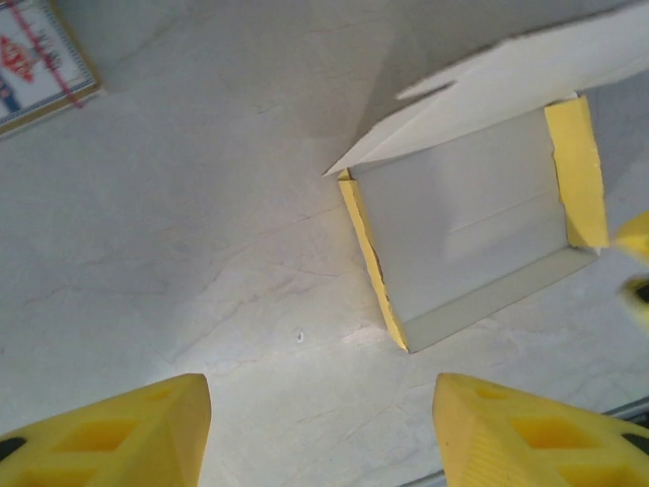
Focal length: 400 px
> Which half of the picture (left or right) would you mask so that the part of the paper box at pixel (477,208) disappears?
right
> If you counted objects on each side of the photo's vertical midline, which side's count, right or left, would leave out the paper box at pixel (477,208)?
left
